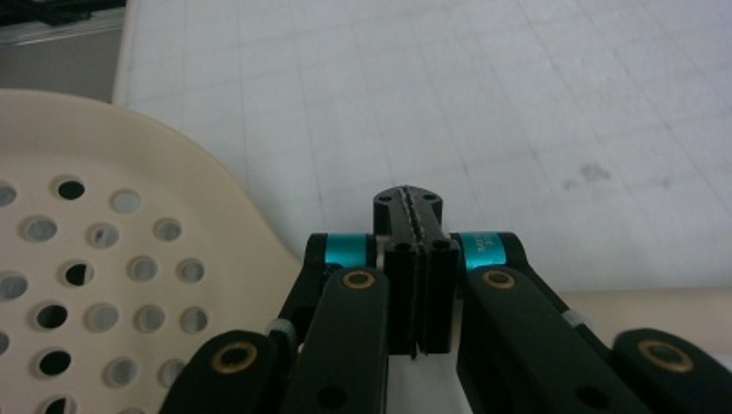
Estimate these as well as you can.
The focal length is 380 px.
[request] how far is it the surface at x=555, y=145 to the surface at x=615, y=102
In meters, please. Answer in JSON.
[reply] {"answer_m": 0.030}
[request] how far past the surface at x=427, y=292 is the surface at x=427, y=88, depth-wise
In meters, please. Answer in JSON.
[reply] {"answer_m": 0.066}
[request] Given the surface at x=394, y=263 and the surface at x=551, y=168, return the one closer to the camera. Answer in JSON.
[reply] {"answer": "surface at x=394, y=263"}
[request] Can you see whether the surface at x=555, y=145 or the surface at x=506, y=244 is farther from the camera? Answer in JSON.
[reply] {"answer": "surface at x=555, y=145"}
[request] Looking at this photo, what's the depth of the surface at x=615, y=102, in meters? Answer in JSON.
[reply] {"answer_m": 0.131}
